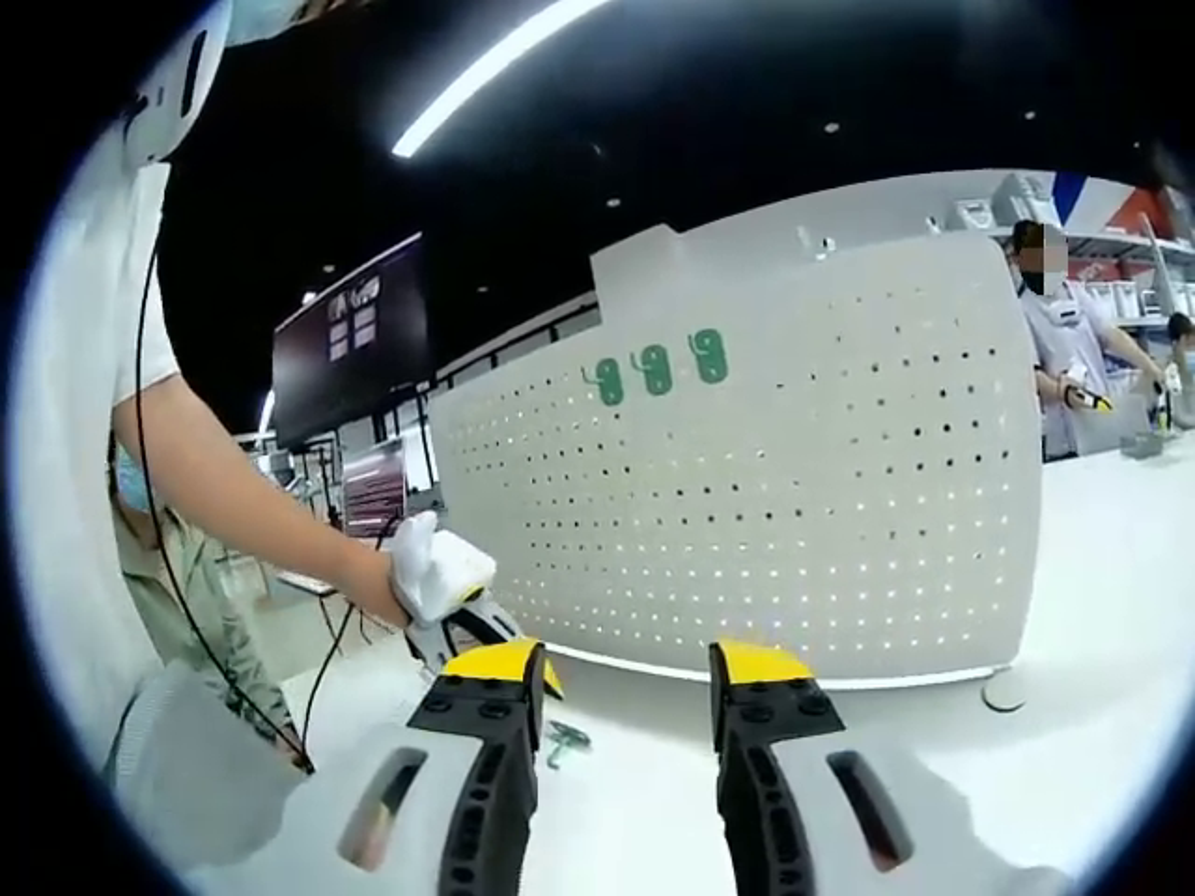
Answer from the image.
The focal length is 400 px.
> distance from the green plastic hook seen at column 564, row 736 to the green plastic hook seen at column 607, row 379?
13.5 inches
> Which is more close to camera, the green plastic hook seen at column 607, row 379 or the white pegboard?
the white pegboard
